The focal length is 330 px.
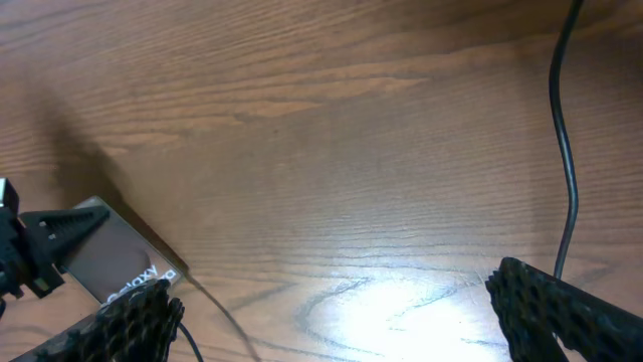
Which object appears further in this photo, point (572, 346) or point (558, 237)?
point (558, 237)

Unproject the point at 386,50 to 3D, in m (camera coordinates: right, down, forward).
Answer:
(0.065, -0.123, 0.312)

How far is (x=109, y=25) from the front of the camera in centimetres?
42.9

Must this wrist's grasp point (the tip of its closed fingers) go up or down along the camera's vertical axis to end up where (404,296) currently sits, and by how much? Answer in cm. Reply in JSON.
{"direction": "down", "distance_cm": 7.7}

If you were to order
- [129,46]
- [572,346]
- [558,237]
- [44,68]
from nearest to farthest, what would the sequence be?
[572,346], [558,237], [129,46], [44,68]

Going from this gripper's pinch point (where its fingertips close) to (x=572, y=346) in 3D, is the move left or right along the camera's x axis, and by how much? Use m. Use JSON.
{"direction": "right", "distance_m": 0.050}

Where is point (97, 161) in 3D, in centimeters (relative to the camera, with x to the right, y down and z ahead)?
(-30.0, -2.5, 44.0)

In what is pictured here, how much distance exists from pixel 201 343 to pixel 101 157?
0.912 feet

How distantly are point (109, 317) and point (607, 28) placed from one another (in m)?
0.36

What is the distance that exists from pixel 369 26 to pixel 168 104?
0.835ft

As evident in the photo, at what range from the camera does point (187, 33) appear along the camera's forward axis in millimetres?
388

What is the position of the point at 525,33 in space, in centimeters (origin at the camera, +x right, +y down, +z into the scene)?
(17.6, -12.4, 27.4)

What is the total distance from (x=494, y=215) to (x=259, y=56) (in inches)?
11.19

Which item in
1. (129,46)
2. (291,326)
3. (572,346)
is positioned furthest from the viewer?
(129,46)

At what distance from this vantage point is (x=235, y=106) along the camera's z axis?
0.37 m

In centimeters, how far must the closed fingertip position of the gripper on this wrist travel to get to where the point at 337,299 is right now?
25.6

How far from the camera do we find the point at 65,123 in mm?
460

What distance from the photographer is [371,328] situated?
32.3cm

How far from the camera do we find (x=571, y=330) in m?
0.06

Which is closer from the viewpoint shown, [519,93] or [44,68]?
[519,93]

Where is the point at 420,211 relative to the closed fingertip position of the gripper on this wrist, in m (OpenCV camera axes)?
(0.096, -0.005, 0.210)

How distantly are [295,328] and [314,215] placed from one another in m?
0.12

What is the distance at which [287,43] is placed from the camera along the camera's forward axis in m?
0.34

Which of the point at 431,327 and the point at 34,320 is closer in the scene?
the point at 431,327

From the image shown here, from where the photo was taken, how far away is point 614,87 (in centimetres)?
25.5

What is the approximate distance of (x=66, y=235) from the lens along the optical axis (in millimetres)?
343

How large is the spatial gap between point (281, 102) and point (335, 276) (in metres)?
0.19
